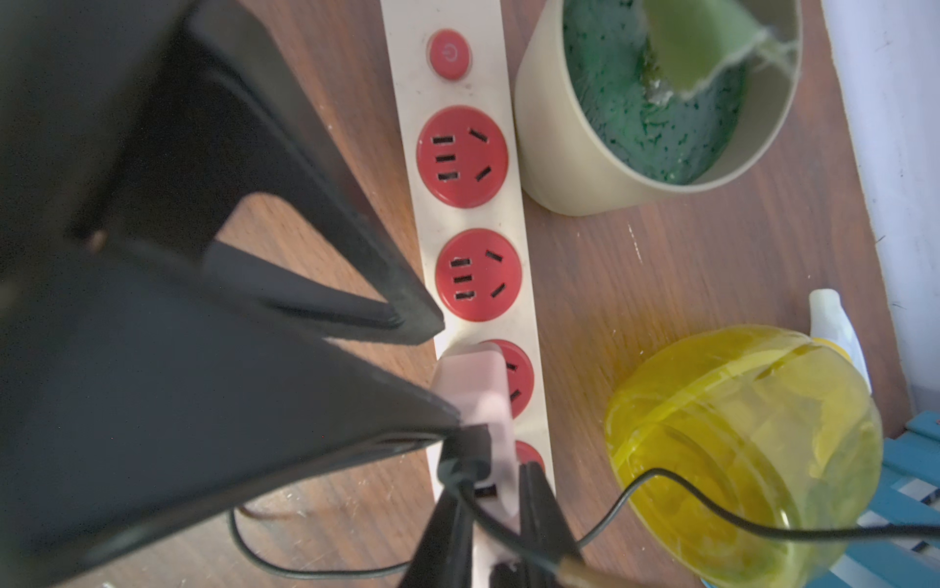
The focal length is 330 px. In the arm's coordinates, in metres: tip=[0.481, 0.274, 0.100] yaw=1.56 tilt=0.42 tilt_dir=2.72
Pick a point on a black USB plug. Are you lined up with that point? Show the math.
Black USB plug: pixel (468, 451)
Spot straight below the gripper: (481, 483)
Offset right in the picture ~ -0.006 m
Offset up in the picture ~ 0.015 m
Picture right, in the arm's axes = (cos(yaw), sin(yaw)) = (cos(1.56), sin(1.56)) = (0.011, 1.000)
Picture up, in the arm's axes = (-sin(yaw), cos(yaw)) = (-1.000, 0.011)
Move = offset right * picture right + offset up * picture up = -0.006 * (0.011, 1.000) + 0.015 * (-1.000, 0.011) = (-0.015, -0.006) m
New position = tip + move = (0.481, 0.274) + (-0.015, -0.006) = (0.466, 0.268) m
Distance to move = sqrt((-0.015)**2 + (-0.006)**2) = 0.016 m
Lined up (within 0.02 m)? 0.016 < 0.02, so yes
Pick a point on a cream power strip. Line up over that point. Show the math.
Cream power strip: pixel (407, 90)
Spot straight below the gripper: (481, 483)
Offset right in the picture ~ -0.022 m
Offset up in the picture ~ 0.122 m
Picture right, in the arm's axes = (cos(yaw), sin(yaw)) = (cos(1.56), sin(1.56)) = (0.011, 1.000)
Picture up, in the arm's axes = (-sin(yaw), cos(yaw)) = (-1.000, 0.011)
Move = offset right * picture right + offset up * picture up = -0.022 * (0.011, 1.000) + 0.122 * (-1.000, 0.011) = (-0.122, -0.021) m
New position = tip + move = (0.481, 0.274) + (-0.122, -0.021) = (0.359, 0.253) m
Distance to move = sqrt((-0.122)**2 + (-0.021)**2) = 0.124 m
Already lined up (within 0.02 m)? 0.124 >= 0.02, so no
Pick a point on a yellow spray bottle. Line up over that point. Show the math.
Yellow spray bottle: pixel (737, 458)
Spot straight below the gripper: (481, 483)
Offset right in the picture ~ 0.089 m
Offset up in the picture ~ -0.003 m
Picture right, in the arm's axes = (cos(yaw), sin(yaw)) = (cos(1.56), sin(1.56)) = (0.011, 1.000)
Picture up, in the arm's axes = (-sin(yaw), cos(yaw)) = (-1.000, 0.011)
Move = offset right * picture right + offset up * picture up = 0.089 * (0.011, 1.000) + (-0.003) * (-1.000, 0.011) = (0.004, 0.089) m
New position = tip + move = (0.481, 0.274) + (0.004, 0.089) = (0.485, 0.363) m
Distance to move = sqrt(0.004**2 + 0.089**2) = 0.089 m
Already lined up (within 0.02 m)? 0.089 >= 0.02, so no
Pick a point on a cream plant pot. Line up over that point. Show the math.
Cream plant pot: pixel (558, 173)
Spot straight below the gripper: (481, 483)
Offset right in the picture ~ 0.037 m
Offset up in the picture ~ 0.092 m
Picture right, in the arm's axes = (cos(yaw), sin(yaw)) = (cos(1.56), sin(1.56)) = (0.011, 1.000)
Picture up, in the arm's axes = (-sin(yaw), cos(yaw)) = (-1.000, 0.011)
Move = offset right * picture right + offset up * picture up = 0.037 * (0.011, 1.000) + 0.092 * (-1.000, 0.011) = (-0.092, 0.038) m
New position = tip + move = (0.481, 0.274) + (-0.092, 0.038) = (0.389, 0.312) m
Distance to move = sqrt((-0.092)**2 + 0.038**2) = 0.100 m
Already lined up (within 0.02 m)? 0.100 >= 0.02, so no
